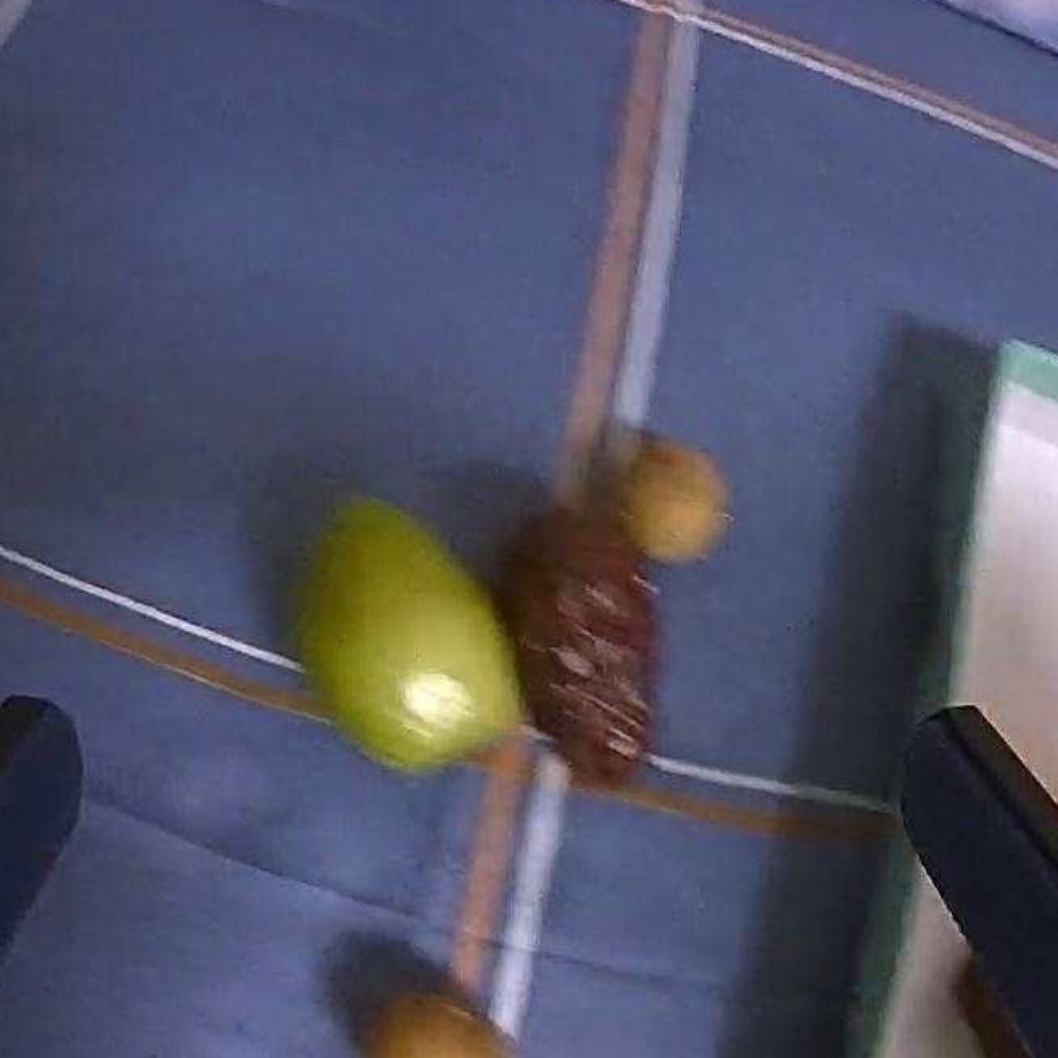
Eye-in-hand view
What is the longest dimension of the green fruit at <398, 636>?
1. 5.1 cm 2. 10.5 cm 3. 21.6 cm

1. 5.1 cm

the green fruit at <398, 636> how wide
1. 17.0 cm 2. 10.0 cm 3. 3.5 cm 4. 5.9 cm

3. 3.5 cm

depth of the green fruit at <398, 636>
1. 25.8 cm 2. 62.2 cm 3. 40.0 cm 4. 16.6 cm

4. 16.6 cm

